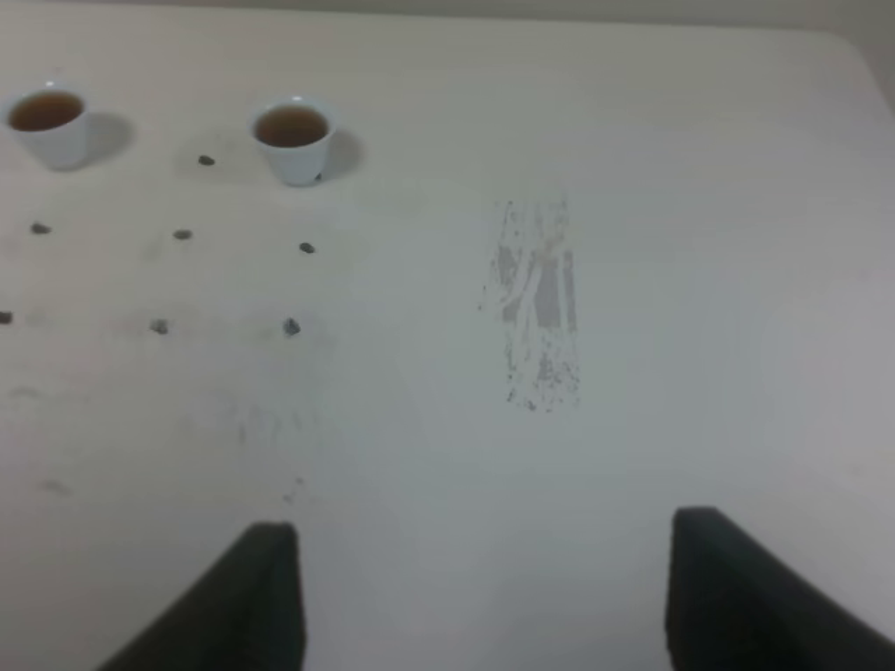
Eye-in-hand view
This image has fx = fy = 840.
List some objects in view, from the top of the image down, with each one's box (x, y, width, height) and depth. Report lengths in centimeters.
white cup: [3, 81, 85, 90]; 53.8 cm
white cup: [249, 95, 87, 91]; 52.9 cm

